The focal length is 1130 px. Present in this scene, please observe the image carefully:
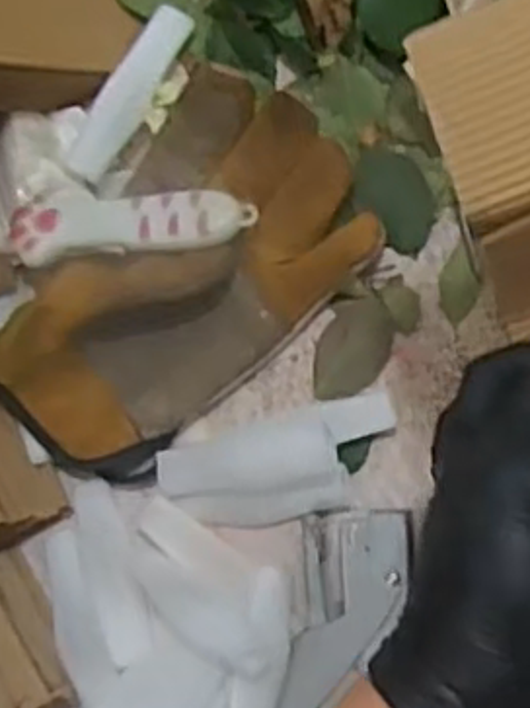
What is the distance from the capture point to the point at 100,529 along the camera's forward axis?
0.54 metres

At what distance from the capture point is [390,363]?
0.52 metres

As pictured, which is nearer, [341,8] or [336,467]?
[336,467]

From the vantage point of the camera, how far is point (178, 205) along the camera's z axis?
513mm

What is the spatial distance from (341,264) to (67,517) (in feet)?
0.59

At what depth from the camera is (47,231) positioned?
532mm

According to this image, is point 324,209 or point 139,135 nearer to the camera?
point 324,209

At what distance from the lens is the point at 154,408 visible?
0.52 meters

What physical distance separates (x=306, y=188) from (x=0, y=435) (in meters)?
0.19

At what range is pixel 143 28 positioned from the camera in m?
0.55

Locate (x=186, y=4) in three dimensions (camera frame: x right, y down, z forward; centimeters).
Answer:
(-3.7, -16.7, 56.6)

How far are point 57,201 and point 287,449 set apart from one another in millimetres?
166

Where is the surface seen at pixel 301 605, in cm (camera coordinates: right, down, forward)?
(1.6, 11.5, 50.8)

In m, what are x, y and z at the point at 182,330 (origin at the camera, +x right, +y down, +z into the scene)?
(-0.038, -0.010, 0.532)

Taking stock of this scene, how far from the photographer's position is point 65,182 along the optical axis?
0.56m

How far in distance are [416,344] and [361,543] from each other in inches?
3.73

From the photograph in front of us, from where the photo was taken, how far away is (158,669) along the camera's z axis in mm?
511

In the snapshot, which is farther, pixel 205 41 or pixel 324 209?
pixel 205 41

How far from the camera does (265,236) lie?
52.0cm

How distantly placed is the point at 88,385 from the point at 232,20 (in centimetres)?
18.7

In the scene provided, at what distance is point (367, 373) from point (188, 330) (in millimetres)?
86
